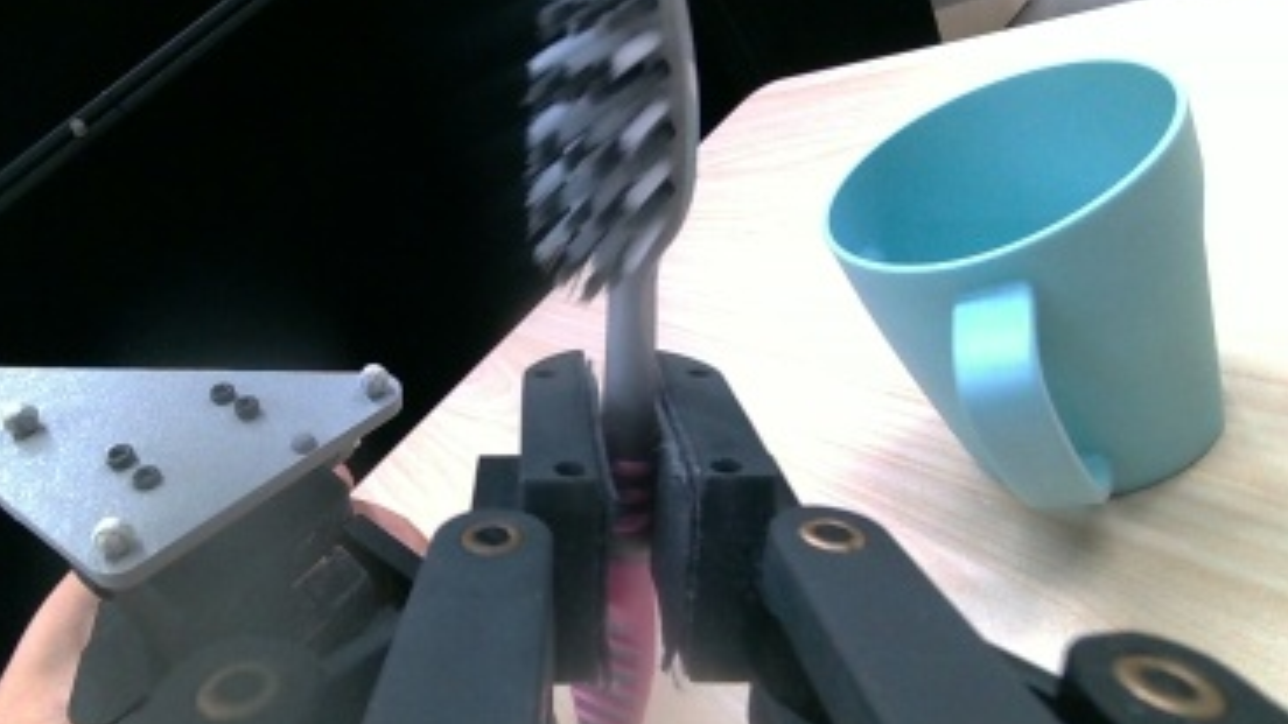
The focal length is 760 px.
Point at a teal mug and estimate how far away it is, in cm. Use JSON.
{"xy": [1044, 267], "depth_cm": 16.8}
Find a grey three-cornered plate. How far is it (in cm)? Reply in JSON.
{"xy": [141, 438], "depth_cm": 13.8}
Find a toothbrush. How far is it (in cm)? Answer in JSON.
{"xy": [614, 162], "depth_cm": 7.9}
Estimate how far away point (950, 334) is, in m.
0.188
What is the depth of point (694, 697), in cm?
25.2
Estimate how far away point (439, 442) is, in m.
0.515
